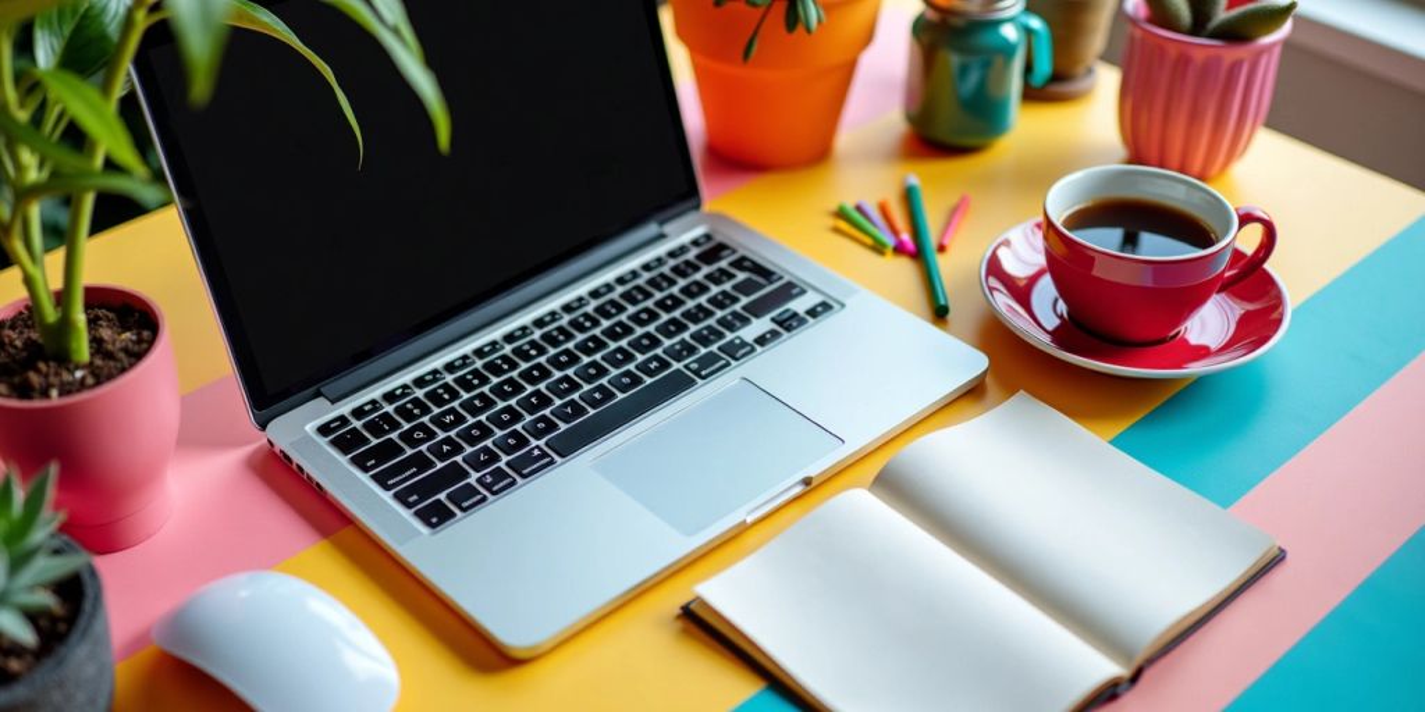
Query: For my lab report, what is the width of the red coffee cup at (x=1139, y=277)? Tell me briefly.
Result: 11.3 cm wide.
Query: To grasp the green marker at (x=926, y=246), what opening width is needed? Answer in a sentence.
Result: It measures about 1.0 cm.
